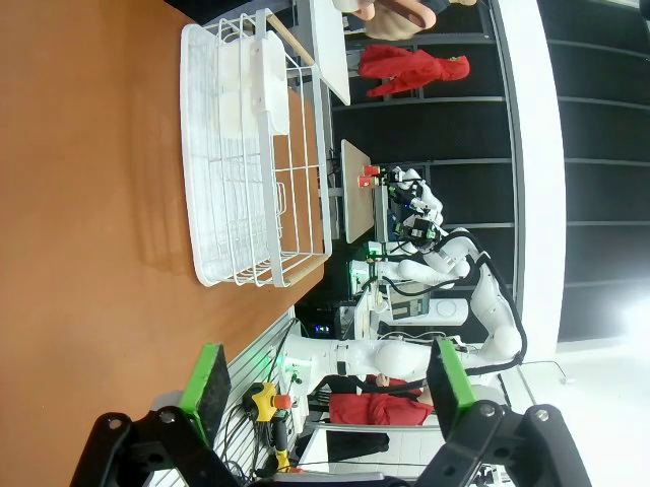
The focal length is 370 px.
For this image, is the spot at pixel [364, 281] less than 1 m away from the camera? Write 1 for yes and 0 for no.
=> 0
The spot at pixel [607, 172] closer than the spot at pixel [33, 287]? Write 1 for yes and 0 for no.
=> 0
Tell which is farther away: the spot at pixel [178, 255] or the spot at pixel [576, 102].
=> spot at pixel [576, 102]
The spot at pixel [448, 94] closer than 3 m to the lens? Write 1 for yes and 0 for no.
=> 0
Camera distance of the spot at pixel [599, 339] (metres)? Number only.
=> 3.92
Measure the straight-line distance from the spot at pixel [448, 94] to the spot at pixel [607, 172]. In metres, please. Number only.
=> 2.34
